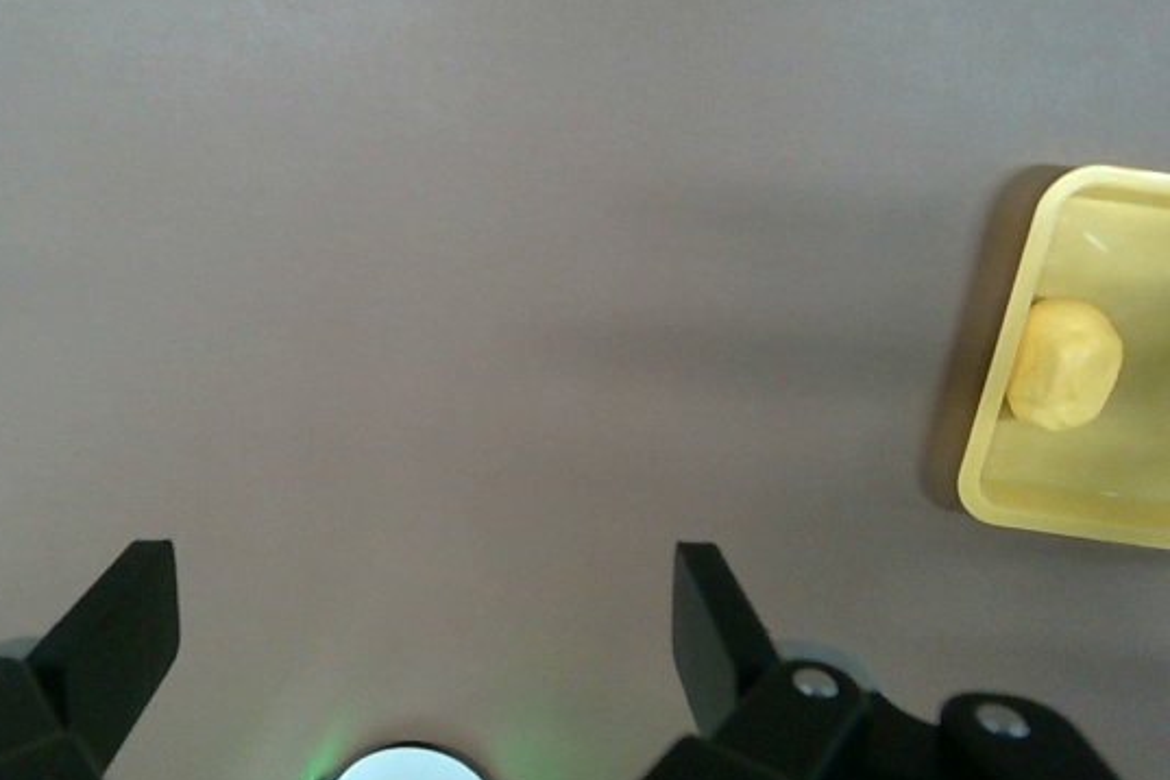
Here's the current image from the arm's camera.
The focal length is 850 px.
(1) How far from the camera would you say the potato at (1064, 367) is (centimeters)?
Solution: I'd estimate 56.9 cm.
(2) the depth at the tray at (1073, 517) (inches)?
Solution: Looks like 24.4 in.
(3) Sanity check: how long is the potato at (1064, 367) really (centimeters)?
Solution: It measures roughly 9.2 cm.
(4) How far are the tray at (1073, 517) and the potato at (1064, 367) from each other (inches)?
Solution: It comes to 5.3 in.
